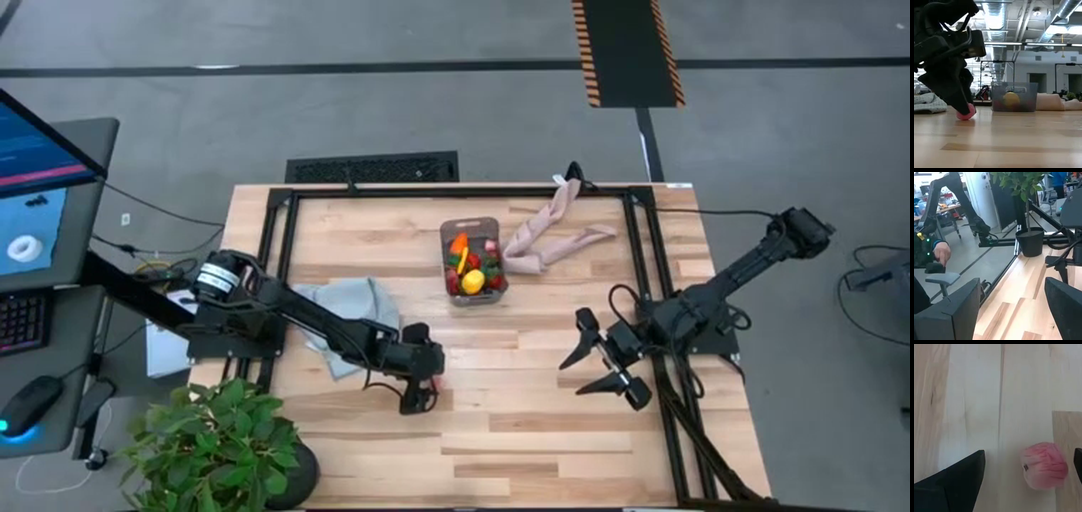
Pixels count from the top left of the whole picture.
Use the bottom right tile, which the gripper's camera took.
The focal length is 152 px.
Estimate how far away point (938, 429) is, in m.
0.11
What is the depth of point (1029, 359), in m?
0.13
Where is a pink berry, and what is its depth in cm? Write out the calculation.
Pixel: (1044, 466)
Edges: (1040, 443), (1049, 489)
Apparent span = sqrt((1049 - 1040)^2 + (489 - 443)^2) = 47 px
Real span ≈ 3.0 cm
Depth = focal length * real span / apparent span = 152 * 3.0 / 47 = 9.7 cm
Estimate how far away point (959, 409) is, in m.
0.12
